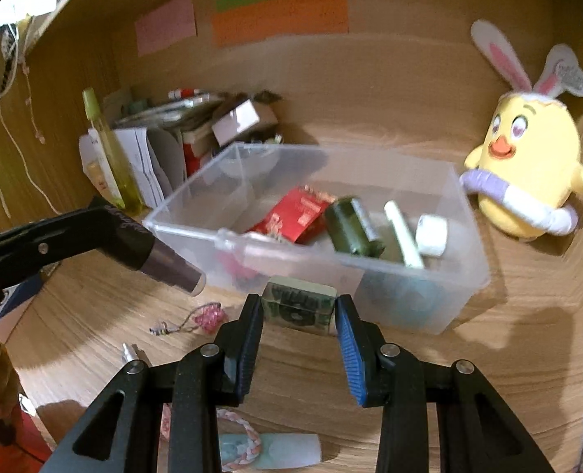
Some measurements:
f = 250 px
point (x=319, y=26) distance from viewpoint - 257mm
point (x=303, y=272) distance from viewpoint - 164mm
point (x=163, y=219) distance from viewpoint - 205mm
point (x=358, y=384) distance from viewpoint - 69mm
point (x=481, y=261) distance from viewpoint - 124mm
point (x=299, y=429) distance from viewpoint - 130mm
